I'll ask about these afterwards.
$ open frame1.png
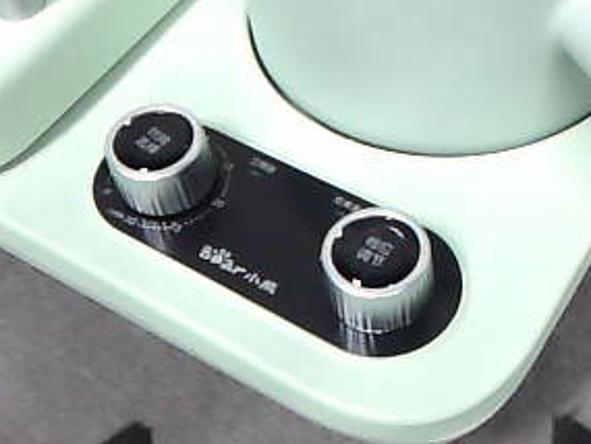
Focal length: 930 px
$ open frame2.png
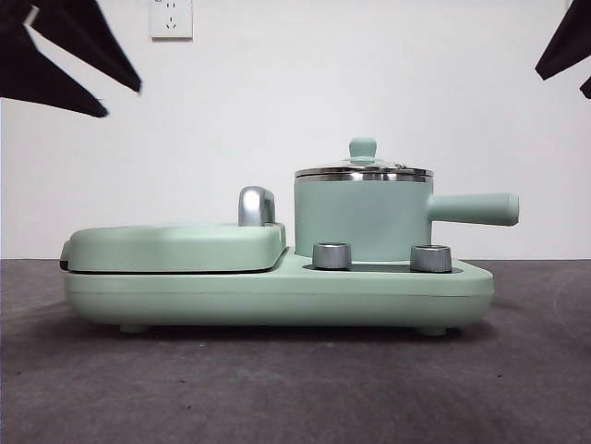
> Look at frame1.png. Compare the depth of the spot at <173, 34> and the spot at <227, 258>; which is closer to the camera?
spot at <227, 258>
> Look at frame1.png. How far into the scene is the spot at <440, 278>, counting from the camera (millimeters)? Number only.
288
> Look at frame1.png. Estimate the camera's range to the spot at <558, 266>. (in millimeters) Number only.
288
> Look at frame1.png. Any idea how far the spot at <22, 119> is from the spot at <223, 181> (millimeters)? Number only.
73
